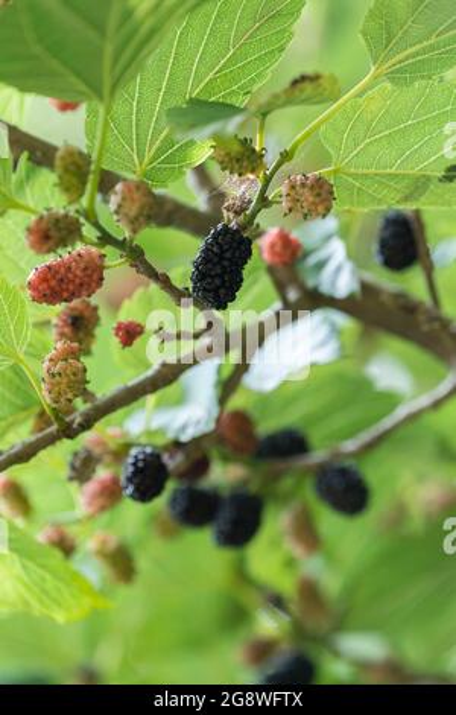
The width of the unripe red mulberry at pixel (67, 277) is 0.011 m.
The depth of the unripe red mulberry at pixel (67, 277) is 0.435 m.
